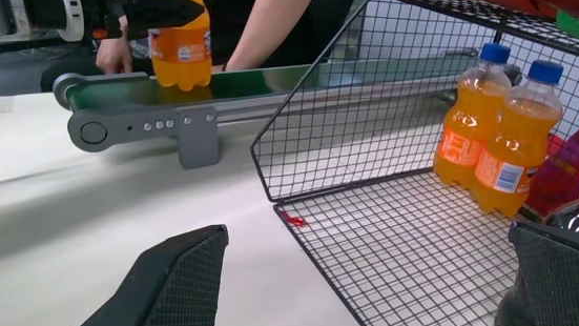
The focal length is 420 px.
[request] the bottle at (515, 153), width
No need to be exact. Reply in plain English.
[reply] I'd estimate 2 inches.
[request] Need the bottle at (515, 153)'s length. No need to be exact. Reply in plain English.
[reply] 6 inches.
